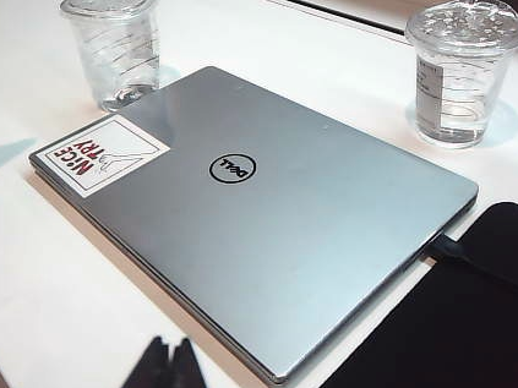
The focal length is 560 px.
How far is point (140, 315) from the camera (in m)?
0.380
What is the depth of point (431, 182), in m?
0.439
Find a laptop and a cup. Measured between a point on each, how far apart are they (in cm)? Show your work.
Laptop: pixel (257, 208), depth ≈ 43.2 cm
Cup: pixel (113, 38), depth ≈ 54.8 cm
Gap in the image plane ≈ 20.5 cm
Depth gap = 54.8 − 43.2 = 11.6 cm
Straight-line distance = √(gap in the image plane² + depth gap²) = √(20.5² + 11.6²) = 23.6 cm
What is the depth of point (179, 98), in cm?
57.7
